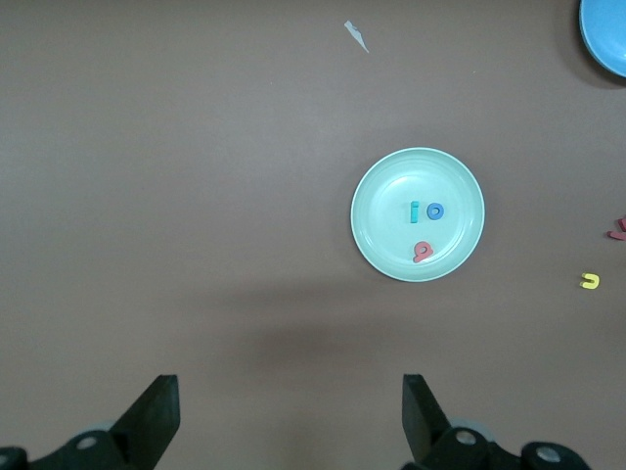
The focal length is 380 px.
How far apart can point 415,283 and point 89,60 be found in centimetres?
59.4

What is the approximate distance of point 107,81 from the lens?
1.833 feet

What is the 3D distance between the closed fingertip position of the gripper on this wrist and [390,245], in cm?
43.7

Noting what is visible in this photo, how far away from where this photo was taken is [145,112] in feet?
1.85

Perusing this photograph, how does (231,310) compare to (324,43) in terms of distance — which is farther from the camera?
(231,310)

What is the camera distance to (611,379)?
24.12 inches

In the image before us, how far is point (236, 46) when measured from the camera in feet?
1.81

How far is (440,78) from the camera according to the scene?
55.8 centimetres

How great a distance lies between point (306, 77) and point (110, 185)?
1.115 ft

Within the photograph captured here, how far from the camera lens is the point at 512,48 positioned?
1.814 feet

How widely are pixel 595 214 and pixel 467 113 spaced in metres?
0.26

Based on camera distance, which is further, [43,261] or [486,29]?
[43,261]

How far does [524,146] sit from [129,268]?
63.7 cm

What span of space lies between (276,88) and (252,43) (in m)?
0.07

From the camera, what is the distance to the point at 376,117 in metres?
0.56

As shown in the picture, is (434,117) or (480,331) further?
(480,331)

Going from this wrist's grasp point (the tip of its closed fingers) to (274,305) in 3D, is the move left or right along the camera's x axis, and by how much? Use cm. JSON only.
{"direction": "left", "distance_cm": 5.5}

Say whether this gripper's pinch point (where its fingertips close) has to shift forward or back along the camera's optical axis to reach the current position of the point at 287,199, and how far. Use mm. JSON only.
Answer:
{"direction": "forward", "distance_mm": 414}

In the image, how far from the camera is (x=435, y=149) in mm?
570

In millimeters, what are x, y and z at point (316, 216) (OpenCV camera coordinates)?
(0, -34, 582)

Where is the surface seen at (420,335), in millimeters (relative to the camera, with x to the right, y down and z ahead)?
(166, 153, 604)

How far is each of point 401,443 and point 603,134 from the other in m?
0.58

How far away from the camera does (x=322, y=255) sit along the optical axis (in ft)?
1.93

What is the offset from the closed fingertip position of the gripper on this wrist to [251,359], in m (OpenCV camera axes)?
(-0.093, 0.131, 0.444)

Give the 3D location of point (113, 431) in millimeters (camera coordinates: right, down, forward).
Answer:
(-61, 58, 114)
